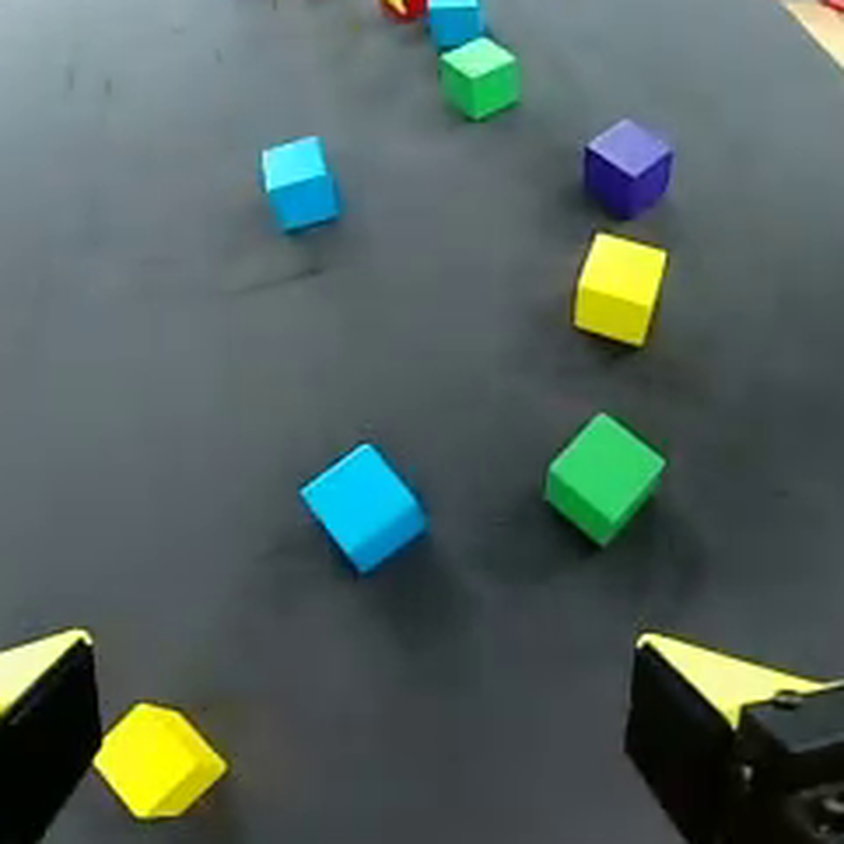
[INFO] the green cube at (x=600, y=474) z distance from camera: 24.3 cm
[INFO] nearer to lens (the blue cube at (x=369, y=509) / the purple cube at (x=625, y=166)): The blue cube
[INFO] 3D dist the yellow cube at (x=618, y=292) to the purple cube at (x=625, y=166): 7.1 cm
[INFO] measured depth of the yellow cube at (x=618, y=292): 27.7 cm
